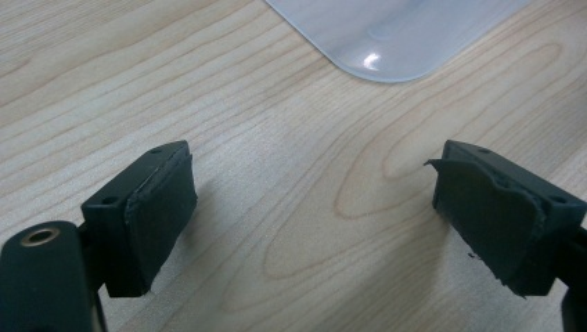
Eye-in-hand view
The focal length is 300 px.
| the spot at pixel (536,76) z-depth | 13.0cm. |
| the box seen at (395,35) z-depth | 13.6cm. |
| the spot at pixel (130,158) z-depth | 11.1cm. |
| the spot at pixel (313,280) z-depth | 9.6cm. |
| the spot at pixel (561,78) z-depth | 13.0cm. |
